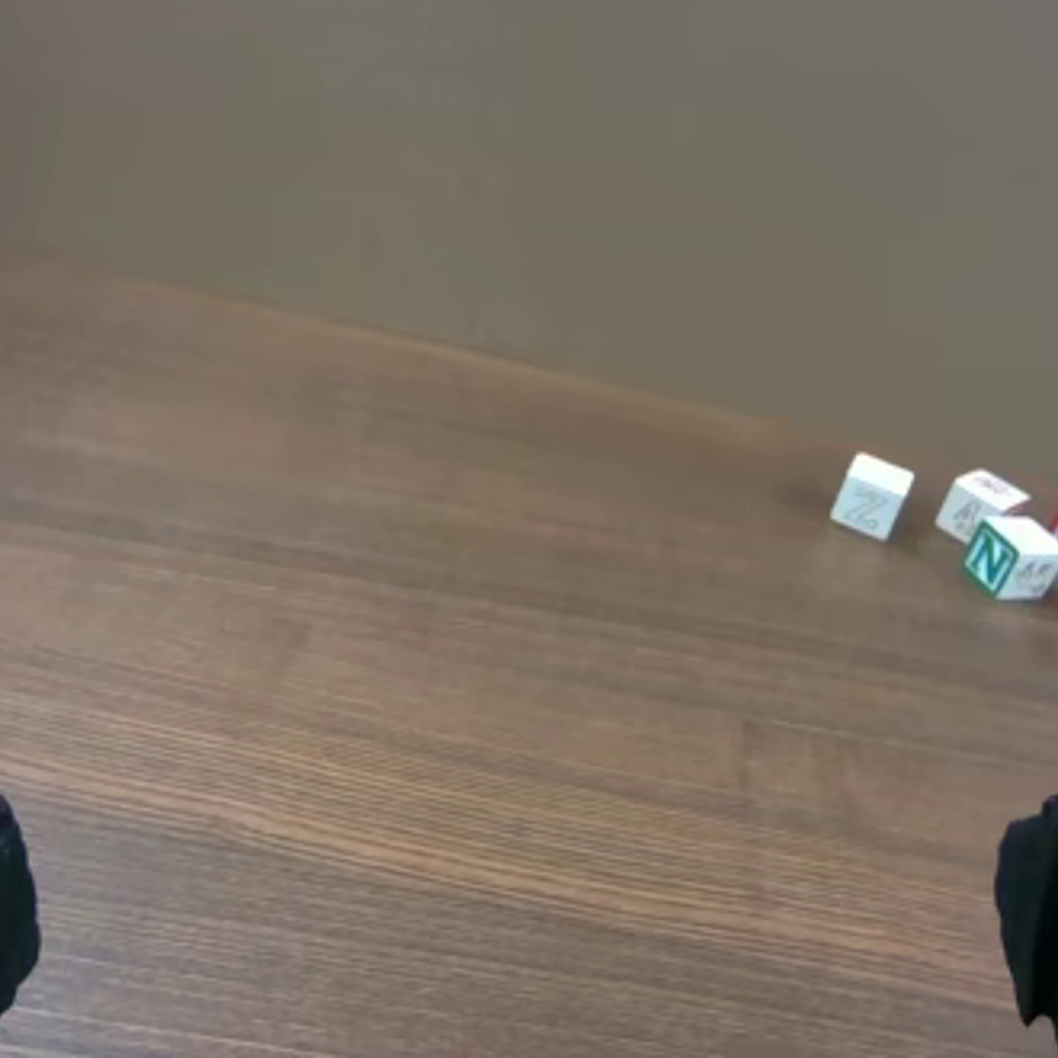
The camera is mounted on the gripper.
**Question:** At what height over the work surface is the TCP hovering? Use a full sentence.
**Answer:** The tool tip's height over the work surface is 17.4cm.

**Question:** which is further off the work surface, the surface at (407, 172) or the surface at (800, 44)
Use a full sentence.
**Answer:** Of the surface at (407, 172) and the surface at (800, 44), the surface at (800, 44) is higher.

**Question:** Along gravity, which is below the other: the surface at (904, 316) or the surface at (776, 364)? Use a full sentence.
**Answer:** The one that's lower is the surface at (776, 364).

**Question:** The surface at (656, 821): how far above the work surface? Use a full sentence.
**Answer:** Relative to the work surface, the height of the surface at (656, 821) is 0.0cm.

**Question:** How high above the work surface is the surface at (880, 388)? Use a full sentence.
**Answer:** The surface at (880, 388) is 3.3cm above the work surface.

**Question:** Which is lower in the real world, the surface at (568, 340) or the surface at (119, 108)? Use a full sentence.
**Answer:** The one that's lower is the surface at (568, 340).

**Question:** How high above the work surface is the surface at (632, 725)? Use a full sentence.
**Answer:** Measured up from the work surface, the surface at (632, 725) is at 0.0cm.

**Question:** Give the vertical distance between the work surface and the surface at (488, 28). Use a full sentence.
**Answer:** Relative to the work surface, the height of the surface at (488, 28) is 18.2cm.

